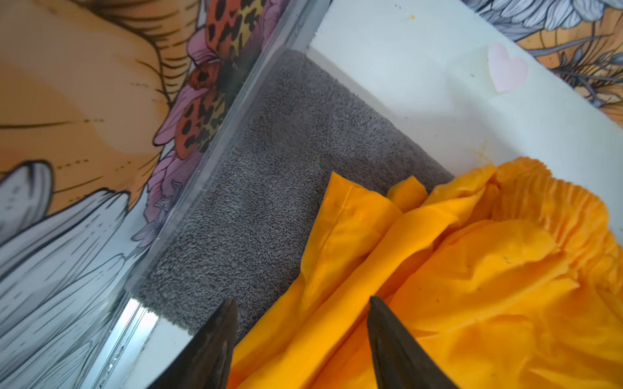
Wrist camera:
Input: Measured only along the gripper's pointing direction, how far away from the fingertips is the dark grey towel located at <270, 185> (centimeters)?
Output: Approx. 8.5 cm.
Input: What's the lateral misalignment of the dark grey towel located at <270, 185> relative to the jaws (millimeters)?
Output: Looks like 23 mm to the left.
